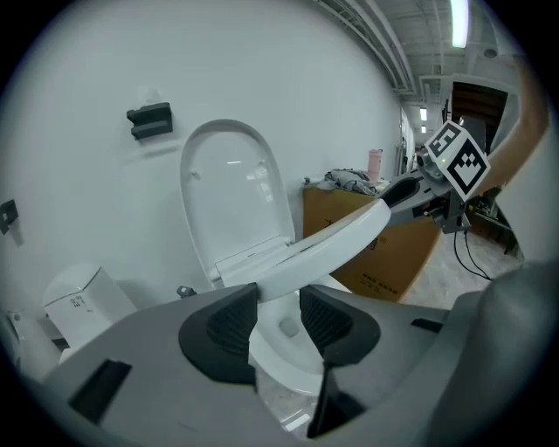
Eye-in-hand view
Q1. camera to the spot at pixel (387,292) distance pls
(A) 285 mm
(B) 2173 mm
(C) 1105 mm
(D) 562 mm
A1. D

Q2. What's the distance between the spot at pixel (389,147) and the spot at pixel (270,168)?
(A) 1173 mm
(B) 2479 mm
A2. B

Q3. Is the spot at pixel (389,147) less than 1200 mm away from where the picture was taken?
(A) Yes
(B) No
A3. B

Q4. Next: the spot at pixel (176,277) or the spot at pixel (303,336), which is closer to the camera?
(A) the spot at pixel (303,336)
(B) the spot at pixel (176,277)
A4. A

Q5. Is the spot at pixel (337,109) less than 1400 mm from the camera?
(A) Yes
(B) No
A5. A

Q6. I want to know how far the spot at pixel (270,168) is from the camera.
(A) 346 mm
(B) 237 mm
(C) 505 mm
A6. C

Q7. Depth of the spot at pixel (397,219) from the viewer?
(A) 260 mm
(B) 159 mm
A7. B

